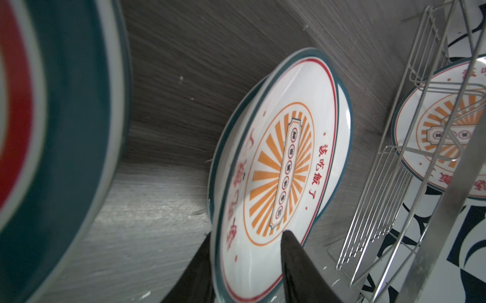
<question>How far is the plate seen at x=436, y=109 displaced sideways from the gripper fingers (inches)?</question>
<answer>That's 11.1 inches right.</answer>
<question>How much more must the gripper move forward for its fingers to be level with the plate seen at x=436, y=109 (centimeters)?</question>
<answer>Looks like 18.3 centimeters.</answer>
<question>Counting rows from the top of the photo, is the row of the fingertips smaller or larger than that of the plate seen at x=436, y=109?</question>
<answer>The row number is larger for the fingertips.</answer>
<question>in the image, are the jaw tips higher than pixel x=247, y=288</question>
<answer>Yes.</answer>
